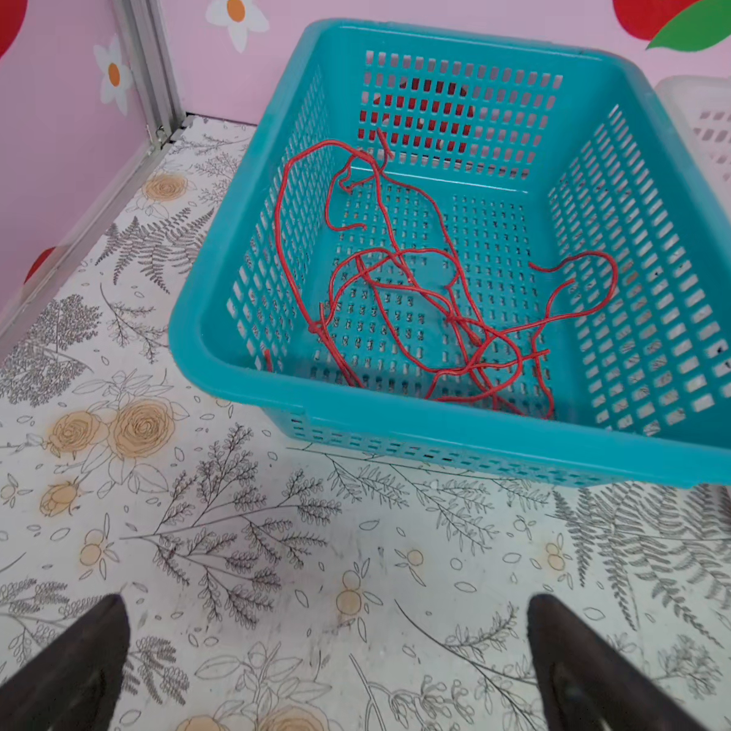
Operator: How far must you still advance to be level with the teal basket at (531,132)? Tell me briefly.
Robot: About 35.7 centimetres along the axis.
Operator: To have my jaws aim straight at the teal basket at (531,132), which way in my camera view: up or down? Tell me briefly.
Robot: Up, in its own frame.
Operator: Sideways adjustment for the teal basket at (531,132)? Tell me briefly.
Robot: For the teal basket at (531,132): 18.2 centimetres to the right.
